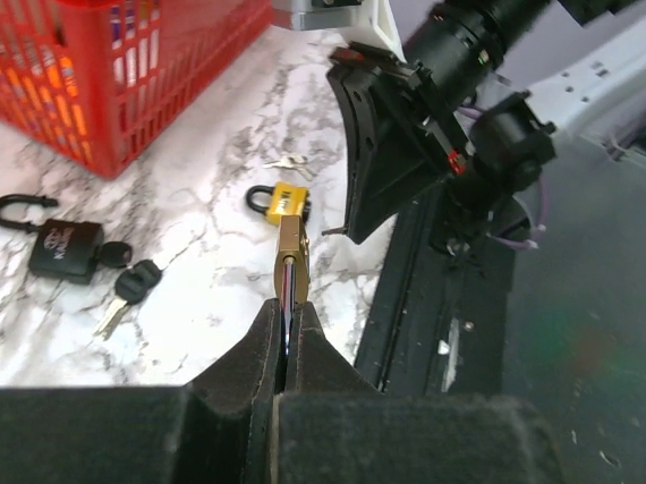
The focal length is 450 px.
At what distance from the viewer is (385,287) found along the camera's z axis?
491 millimetres

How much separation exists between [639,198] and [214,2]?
27.45 inches

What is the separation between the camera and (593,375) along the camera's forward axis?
1.678ft

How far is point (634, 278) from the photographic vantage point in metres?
0.619

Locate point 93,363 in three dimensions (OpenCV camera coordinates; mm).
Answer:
(-190, 100, 357)

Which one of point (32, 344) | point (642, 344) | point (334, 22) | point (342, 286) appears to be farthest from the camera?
point (642, 344)

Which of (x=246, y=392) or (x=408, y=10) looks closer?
(x=246, y=392)

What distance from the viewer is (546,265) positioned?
578mm

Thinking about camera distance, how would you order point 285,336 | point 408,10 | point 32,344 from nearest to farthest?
1. point 285,336
2. point 32,344
3. point 408,10

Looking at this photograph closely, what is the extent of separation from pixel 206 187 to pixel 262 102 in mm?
159

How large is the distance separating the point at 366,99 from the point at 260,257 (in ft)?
0.772

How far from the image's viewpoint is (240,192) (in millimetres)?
490

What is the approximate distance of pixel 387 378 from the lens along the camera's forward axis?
436 mm

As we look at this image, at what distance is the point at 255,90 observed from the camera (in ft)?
1.898

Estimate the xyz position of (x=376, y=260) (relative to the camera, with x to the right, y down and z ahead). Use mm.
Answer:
(60, 21, 501)

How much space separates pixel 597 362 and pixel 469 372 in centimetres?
18.2

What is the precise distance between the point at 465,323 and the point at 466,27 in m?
0.316

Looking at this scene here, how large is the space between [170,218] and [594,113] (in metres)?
0.441

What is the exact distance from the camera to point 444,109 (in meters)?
0.277

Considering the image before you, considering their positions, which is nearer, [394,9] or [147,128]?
[147,128]

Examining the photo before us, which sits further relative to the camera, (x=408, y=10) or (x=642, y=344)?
(x=408, y=10)

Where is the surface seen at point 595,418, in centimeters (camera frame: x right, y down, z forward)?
(29.8, 19.3, 48.3)

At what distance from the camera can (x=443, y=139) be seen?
0.954 ft
